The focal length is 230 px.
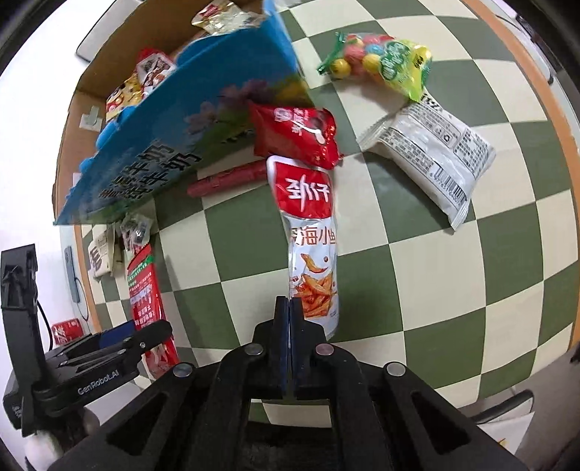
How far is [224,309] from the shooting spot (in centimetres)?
22.7

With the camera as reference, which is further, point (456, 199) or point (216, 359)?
point (216, 359)

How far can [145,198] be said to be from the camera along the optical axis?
252 mm

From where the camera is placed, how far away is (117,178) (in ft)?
0.565

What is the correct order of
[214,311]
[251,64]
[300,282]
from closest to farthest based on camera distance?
[251,64], [300,282], [214,311]

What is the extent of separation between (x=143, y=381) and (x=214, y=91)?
0.526 m

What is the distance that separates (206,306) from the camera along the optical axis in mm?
237

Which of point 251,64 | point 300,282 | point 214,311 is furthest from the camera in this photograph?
point 214,311

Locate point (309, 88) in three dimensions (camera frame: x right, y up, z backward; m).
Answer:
(0.018, 0.136, -0.178)

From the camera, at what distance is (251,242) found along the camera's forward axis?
213 mm

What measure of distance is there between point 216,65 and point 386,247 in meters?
0.171

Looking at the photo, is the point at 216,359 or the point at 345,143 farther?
the point at 216,359

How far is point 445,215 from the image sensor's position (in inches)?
5.81

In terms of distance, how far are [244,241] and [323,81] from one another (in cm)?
17.0

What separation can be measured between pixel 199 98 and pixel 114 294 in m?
0.397

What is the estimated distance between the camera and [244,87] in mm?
125

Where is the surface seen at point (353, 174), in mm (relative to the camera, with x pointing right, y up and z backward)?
(50, 49, -171)

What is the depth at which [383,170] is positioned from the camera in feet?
0.530

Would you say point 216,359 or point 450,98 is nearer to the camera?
point 450,98

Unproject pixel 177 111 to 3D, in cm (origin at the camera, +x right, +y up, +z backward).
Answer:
(-7.6, 8.5, -12.4)

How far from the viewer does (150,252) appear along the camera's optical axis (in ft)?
0.757

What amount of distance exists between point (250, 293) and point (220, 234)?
0.066 m

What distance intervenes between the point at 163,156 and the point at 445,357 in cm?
31.2
